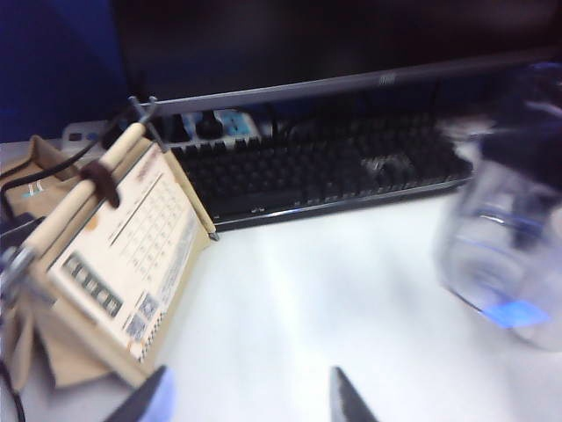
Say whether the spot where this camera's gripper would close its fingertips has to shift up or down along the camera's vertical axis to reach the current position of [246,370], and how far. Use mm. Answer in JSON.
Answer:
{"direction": "down", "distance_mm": 103}

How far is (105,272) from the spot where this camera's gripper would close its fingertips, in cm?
24.4

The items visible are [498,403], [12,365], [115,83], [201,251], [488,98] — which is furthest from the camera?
[488,98]

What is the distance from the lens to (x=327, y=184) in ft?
1.654

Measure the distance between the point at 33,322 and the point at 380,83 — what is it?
0.442 meters

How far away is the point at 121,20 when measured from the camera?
355 millimetres

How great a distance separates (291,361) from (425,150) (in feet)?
1.147

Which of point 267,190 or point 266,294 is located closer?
point 266,294

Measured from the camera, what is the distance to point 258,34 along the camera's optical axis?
0.411 m

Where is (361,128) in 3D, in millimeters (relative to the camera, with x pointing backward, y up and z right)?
(-583, 122, 106)

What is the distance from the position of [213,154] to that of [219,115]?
120mm

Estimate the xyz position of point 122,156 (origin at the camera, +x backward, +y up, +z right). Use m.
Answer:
(-0.336, 0.047, -0.140)

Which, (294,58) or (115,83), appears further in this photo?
(115,83)

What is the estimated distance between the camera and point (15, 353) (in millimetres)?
281

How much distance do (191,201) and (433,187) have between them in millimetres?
315

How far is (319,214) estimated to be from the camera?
0.512 m

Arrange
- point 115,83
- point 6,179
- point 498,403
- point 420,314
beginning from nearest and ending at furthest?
point 498,403 → point 420,314 → point 6,179 → point 115,83

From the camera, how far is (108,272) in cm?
30.5

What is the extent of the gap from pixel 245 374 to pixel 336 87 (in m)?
0.337

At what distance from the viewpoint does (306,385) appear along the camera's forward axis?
0.348m

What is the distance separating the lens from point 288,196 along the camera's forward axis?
1.588 ft

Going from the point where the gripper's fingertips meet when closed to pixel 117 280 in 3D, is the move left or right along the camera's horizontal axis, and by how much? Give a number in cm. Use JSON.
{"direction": "left", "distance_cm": 12.4}

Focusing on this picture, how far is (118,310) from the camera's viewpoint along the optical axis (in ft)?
1.013

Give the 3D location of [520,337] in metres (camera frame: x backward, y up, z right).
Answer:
(-0.398, -0.124, 0.230)

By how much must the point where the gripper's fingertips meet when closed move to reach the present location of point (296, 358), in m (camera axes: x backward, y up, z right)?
(-0.271, -0.096, 0.016)

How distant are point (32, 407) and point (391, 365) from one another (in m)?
0.304

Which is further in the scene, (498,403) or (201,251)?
(201,251)
